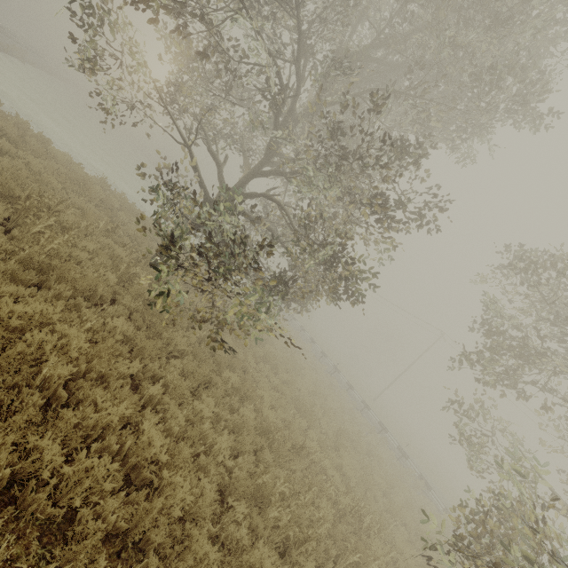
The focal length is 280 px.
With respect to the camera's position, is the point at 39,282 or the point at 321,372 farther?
the point at 321,372

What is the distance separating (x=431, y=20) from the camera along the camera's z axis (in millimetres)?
8352

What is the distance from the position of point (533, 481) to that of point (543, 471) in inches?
240

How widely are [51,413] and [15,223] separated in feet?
16.9

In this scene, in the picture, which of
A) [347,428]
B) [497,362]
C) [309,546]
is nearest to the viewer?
[309,546]

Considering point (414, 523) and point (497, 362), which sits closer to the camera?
point (497, 362)

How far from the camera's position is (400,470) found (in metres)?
17.1

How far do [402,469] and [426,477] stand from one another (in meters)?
7.49

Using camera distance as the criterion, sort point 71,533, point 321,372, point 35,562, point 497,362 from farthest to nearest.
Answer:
point 321,372 → point 497,362 → point 71,533 → point 35,562

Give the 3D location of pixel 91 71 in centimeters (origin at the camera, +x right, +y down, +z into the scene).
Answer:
(-463, -512, 684)

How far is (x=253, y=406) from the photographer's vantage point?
824cm

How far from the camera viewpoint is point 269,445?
7316mm

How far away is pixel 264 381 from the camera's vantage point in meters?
10.2

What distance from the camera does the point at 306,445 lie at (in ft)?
28.5

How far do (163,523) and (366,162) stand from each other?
22.4 ft

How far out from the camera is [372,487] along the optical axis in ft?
33.9

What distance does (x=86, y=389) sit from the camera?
4.25 meters

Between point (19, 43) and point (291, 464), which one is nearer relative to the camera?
point (291, 464)

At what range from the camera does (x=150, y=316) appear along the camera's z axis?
7.22m

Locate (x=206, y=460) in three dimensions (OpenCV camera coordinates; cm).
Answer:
(-146, 330, 532)

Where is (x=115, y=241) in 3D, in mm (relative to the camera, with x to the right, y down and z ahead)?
(-5987, -1501, 10109)
